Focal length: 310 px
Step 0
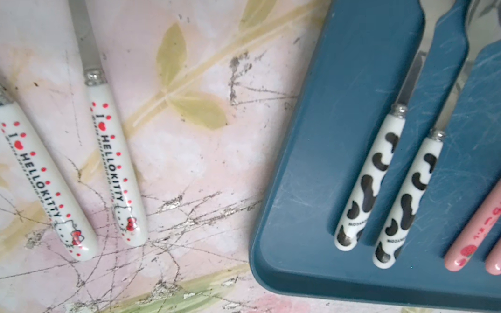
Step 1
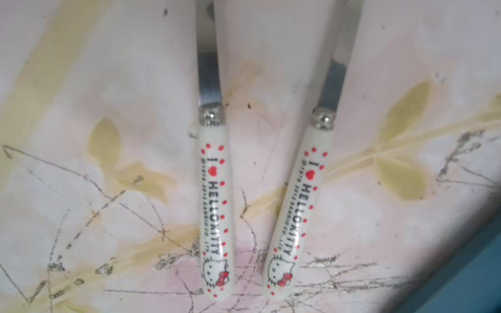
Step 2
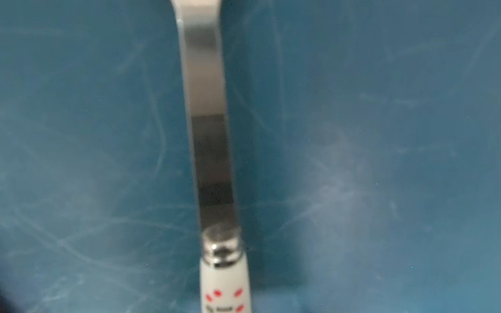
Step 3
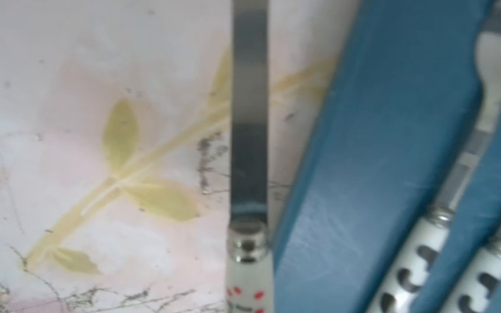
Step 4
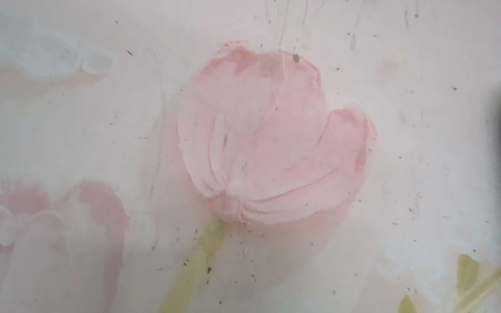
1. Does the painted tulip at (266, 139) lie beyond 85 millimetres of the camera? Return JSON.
{"result": true}
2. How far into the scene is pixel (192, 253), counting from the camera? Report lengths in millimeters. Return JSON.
{"result_mm": 143}
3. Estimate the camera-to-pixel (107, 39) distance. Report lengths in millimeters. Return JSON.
{"result_mm": 188}
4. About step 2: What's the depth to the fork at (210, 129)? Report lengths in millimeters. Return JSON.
{"result_mm": 54}
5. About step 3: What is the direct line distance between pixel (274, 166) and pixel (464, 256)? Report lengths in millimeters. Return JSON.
{"result_mm": 88}
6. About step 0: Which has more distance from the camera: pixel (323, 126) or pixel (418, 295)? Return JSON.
{"result": "pixel (418, 295)"}
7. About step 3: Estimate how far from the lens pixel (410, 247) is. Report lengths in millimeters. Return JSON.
{"result_mm": 118}
